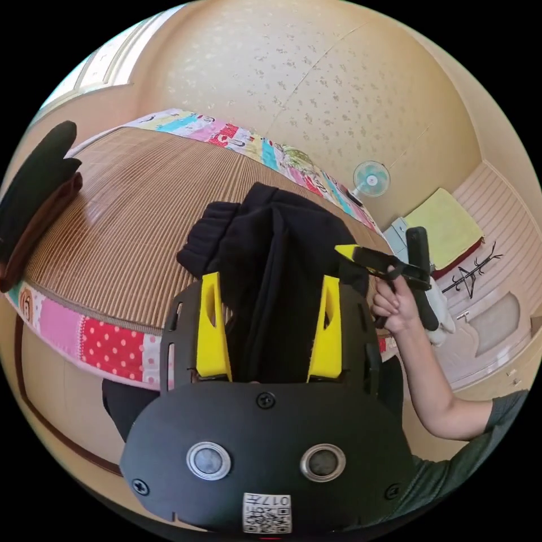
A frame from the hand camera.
Q1. Give me the range from the camera to the spot at (154, 182). [centimetres] Format: JSON
A1. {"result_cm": 31.3}

Q2. Estimate how far from the lens the spot at (302, 145) is. [centimetres] Format: JSON
A2. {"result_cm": 113.7}

Q3. Estimate the distance between the camera and the spot at (155, 240). [centimetres] Format: JSON
A3. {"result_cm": 24.7}

Q4. More than 380 centimetres between the camera and the spot at (402, 248)? Format: JSON
A4. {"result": false}

Q5. Is the spot at (391, 235) nearer to the camera than the spot at (353, 145), or the other way round? Format: JSON
A5. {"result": "spot at (353, 145)"}

Q6. Estimate the camera's range to the spot at (263, 135). [centimetres] Format: JSON
A6. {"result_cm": 104.5}

